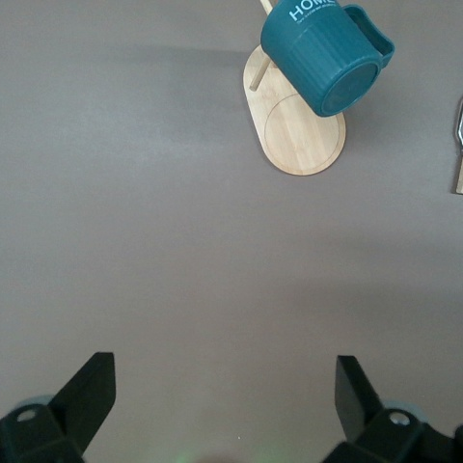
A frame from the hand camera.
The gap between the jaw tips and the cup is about 29 centimeters.
